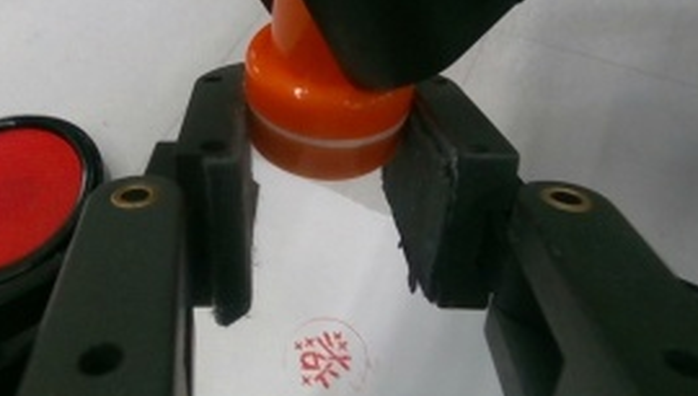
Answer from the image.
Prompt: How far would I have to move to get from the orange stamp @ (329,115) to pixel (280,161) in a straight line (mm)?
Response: About 11 mm

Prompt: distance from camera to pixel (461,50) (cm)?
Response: About 7.3 cm

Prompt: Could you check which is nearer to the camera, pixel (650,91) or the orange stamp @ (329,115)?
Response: The orange stamp @ (329,115)

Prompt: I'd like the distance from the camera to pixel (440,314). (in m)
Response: About 0.173 m

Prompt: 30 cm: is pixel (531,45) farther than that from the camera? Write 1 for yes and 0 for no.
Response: 0

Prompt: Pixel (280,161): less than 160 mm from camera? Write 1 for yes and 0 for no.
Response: 1

